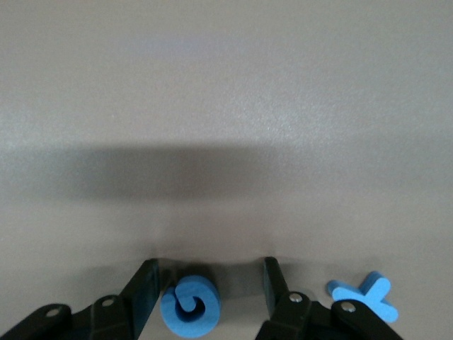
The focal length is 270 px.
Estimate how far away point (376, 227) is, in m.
0.15
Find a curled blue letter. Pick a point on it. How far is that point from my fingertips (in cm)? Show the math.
Where the fingertips would meet: pixel (209, 270), depth ≈ 16.4 cm
Curled blue letter: pixel (192, 307), depth ≈ 14.5 cm
Forward = object depth - fingertip depth = 14.5 - 16.4 = -1.9 cm
Right of the fingertips ≈ -0.8 cm
Down from the fingertips ≈ 1.3 cm
Total distance = √(forward² + right² + down²) = √((-1.9)² + (-0.8)² + 1.3²) = 2.4 cm
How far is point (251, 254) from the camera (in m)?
0.15
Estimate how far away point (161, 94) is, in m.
0.14
